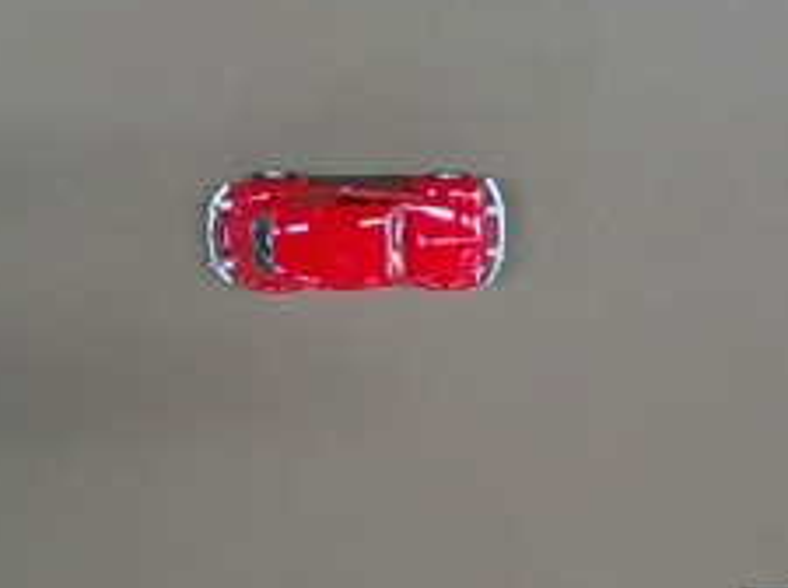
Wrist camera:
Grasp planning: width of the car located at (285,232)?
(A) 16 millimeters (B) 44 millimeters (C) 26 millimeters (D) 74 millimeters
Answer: (B)
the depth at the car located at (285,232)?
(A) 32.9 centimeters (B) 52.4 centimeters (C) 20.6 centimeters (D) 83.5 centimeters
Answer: (B)
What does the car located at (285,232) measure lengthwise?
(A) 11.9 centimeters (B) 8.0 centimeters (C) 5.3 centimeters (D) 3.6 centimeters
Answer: (A)
